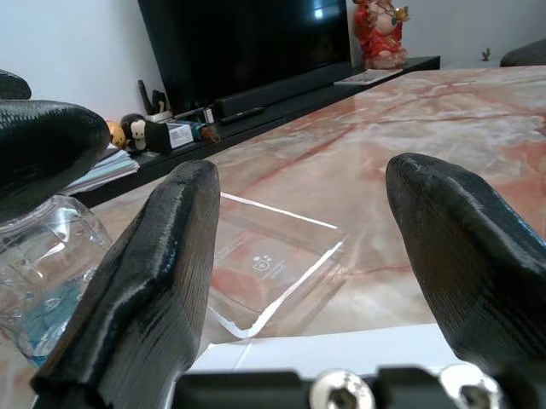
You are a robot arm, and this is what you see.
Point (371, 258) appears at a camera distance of 23 centimetres.
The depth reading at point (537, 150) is 33 centimetres.
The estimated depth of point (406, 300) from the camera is 19 centimetres.
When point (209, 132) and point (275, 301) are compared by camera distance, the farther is point (209, 132).
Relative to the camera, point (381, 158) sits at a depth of 38 centimetres.
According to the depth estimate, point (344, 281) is 22 centimetres from the camera.
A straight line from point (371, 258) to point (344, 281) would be 3 centimetres long.
